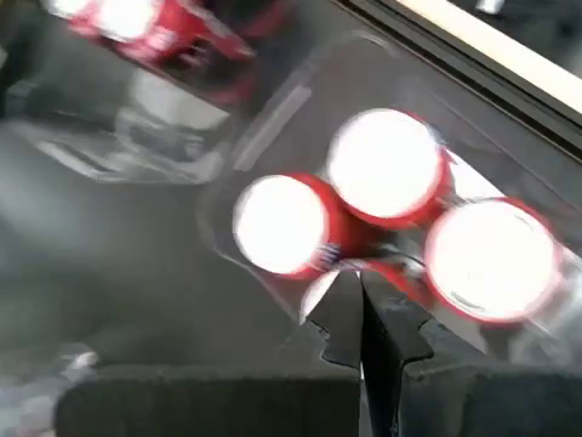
Camera distance of pixel (x=376, y=393)?
7.9 centimetres
Camera distance of pixel (x=370, y=208)?
20.1 centimetres
Camera distance of pixel (x=22, y=177)?
54.5 centimetres
Camera distance of pixel (x=10, y=147)?
56.1 centimetres
Camera distance of pixel (x=380, y=174)?
19.9 centimetres
Camera distance of pixel (x=329, y=126)?
35.5 centimetres
From where this photo was taken, how far away is pixel (x=344, y=232)?
22.4 centimetres
